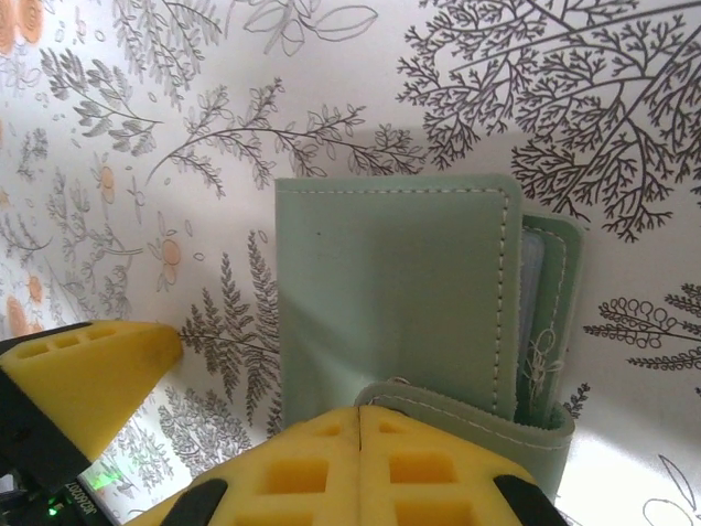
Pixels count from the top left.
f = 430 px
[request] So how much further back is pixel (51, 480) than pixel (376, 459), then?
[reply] 0.101 metres
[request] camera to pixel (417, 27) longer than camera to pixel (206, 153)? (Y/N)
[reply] N
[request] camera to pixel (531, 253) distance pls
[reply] 0.094 metres
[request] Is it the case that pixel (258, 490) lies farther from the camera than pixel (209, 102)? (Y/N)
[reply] N
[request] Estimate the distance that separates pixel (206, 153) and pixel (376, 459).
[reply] 0.129 metres
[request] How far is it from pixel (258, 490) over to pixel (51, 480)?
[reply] 0.159 metres
